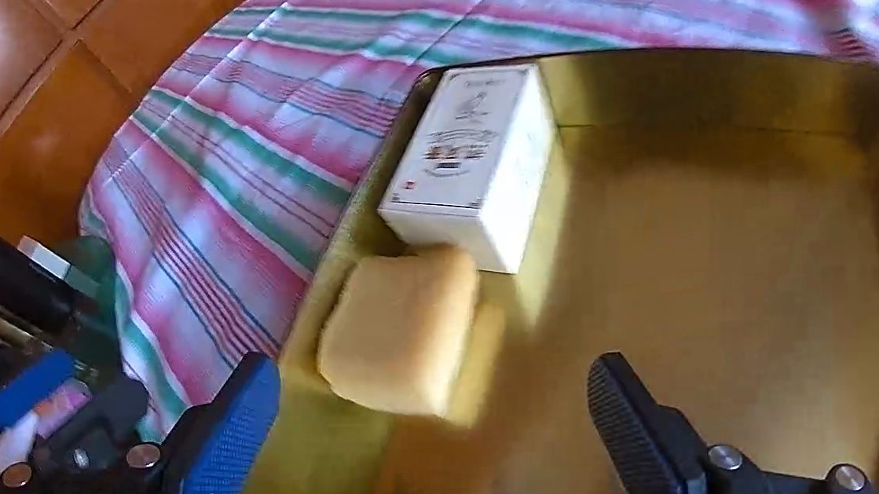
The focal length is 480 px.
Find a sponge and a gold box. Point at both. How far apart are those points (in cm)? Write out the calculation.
Sponge: pixel (401, 343), depth ≈ 19.1 cm
Gold box: pixel (742, 272), depth ≈ 18.2 cm
Gap across the image ≈ 15.3 cm
Depth gap = 19.1 - 18.2 = 0.9 cm
Straight-line distance = √(gap across the image² + depth gap²) = √(15.3² + 0.9²) = 15.3 cm
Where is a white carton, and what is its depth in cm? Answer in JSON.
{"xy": [475, 174], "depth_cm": 20.8}
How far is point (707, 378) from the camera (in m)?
0.167
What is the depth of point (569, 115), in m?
0.262
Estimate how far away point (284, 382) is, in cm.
19.0
